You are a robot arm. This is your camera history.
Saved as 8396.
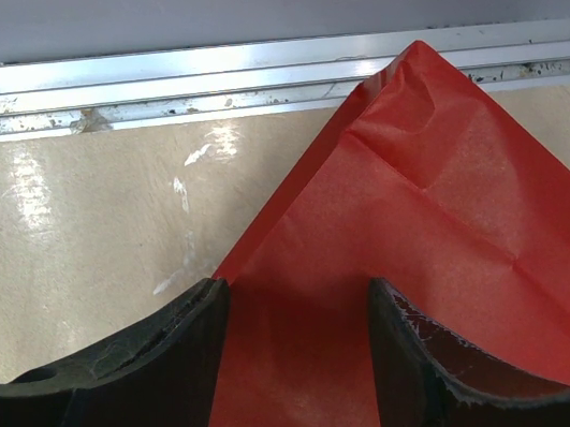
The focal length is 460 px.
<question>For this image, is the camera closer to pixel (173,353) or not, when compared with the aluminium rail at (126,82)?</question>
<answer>yes</answer>
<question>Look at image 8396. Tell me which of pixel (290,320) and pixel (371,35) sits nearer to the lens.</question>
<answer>pixel (290,320)</answer>
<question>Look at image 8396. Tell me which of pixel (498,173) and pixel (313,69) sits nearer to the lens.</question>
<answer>pixel (498,173)</answer>
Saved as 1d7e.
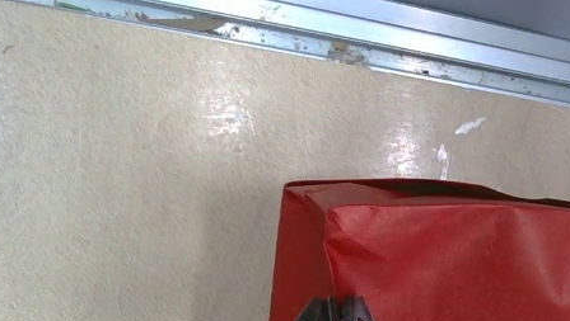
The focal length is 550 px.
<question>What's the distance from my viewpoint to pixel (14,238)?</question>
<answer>20.4 centimeters</answer>
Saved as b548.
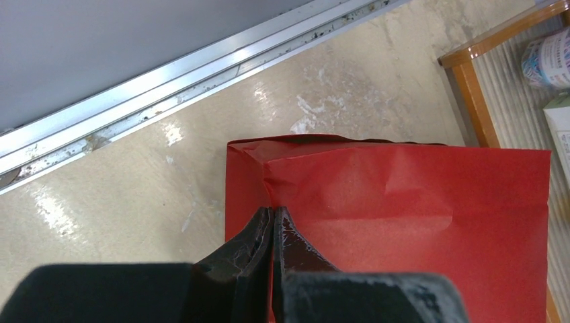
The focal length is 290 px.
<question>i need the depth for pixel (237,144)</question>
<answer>21.4 centimeters</answer>
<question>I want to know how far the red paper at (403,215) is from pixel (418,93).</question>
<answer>14.5 centimeters</answer>
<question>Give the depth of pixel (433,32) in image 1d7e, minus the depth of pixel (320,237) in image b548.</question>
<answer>8.0 centimeters</answer>
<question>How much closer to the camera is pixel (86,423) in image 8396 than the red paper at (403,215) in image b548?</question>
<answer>12.8 centimeters</answer>
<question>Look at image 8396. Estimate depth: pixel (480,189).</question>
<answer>17.7 centimeters</answer>
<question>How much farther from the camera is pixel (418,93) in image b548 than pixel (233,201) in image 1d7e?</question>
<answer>6.4 centimeters</answer>
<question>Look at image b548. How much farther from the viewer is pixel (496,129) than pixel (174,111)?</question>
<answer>8.8 centimeters</answer>
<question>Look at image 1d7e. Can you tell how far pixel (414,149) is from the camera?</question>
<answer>22.5 centimeters</answer>
